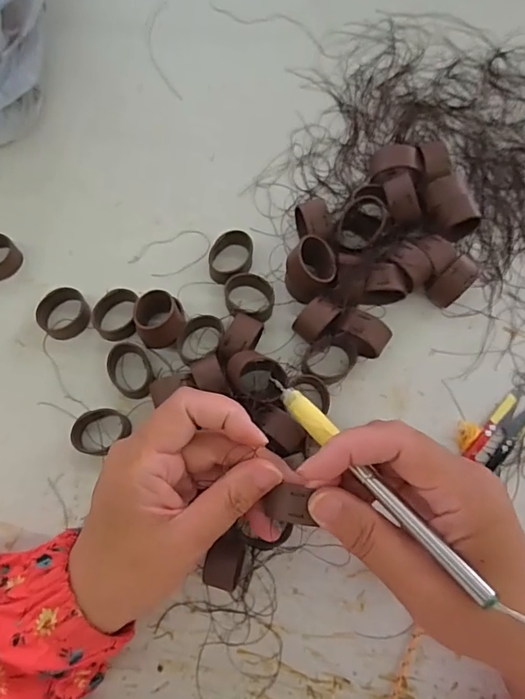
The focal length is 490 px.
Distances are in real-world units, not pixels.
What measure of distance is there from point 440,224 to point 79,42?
0.316 metres

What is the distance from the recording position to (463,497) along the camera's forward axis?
0.664ft

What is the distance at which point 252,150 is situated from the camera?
1.283 feet

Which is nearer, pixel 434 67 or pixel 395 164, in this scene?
pixel 395 164

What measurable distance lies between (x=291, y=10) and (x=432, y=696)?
51.2 cm

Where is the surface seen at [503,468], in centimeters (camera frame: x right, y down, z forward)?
(15.6, 7.9, 32.5)

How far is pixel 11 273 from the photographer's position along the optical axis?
351 mm

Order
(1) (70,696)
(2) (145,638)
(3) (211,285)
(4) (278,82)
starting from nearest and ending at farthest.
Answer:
1. (1) (70,696)
2. (2) (145,638)
3. (3) (211,285)
4. (4) (278,82)

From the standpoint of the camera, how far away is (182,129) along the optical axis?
0.393 metres

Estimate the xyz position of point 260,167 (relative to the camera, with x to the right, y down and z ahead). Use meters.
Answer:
(-0.003, -0.138, 0.388)

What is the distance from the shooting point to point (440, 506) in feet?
0.677

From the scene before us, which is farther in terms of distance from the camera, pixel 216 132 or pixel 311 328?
pixel 216 132

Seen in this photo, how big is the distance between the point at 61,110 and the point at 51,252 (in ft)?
0.387

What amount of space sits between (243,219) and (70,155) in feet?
0.474

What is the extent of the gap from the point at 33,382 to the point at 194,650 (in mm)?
203

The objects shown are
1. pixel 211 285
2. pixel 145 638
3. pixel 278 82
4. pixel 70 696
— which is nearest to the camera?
pixel 70 696

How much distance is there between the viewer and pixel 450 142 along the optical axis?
15.53 inches

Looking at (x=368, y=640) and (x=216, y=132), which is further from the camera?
(x=216, y=132)

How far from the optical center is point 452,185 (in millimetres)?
347

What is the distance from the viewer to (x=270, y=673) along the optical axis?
27.8cm

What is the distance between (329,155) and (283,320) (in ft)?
0.446

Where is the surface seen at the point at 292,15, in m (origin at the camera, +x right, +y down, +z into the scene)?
(0.023, -0.273, 0.430)

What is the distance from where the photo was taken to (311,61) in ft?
1.357
